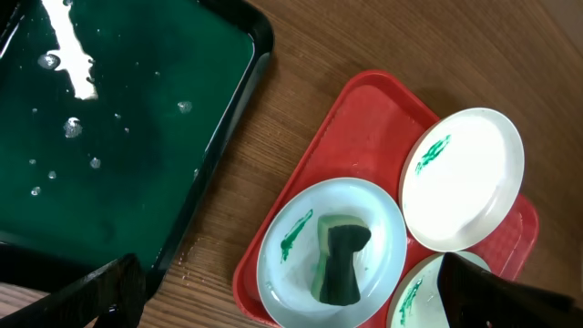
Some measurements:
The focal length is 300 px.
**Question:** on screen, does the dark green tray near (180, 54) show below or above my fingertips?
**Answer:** The dark green tray near (180, 54) appears above the fingertips in the photo.

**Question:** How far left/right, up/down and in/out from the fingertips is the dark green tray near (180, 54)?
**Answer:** I'd say 99 mm to the left, 45 mm up and 207 mm forward.

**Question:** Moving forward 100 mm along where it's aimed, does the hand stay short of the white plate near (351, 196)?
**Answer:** Yes.

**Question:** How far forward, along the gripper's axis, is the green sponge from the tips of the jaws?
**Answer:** Still 174 mm.

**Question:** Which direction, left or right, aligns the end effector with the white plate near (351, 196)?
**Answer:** Right, as far as I can tell.

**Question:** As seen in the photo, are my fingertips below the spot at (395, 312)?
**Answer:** No.

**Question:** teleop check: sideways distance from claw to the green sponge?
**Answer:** Best guess: 53 mm to the right.

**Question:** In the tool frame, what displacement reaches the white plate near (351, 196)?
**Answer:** The hand-frame displacement from the fingertips to the white plate near (351, 196) is 68 mm to the right, 109 mm down and 217 mm forward.

